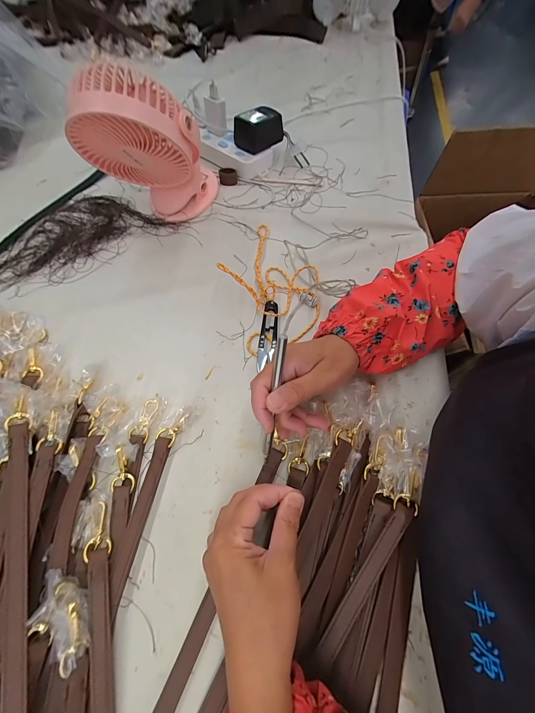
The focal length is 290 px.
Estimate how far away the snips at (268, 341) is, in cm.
36.5
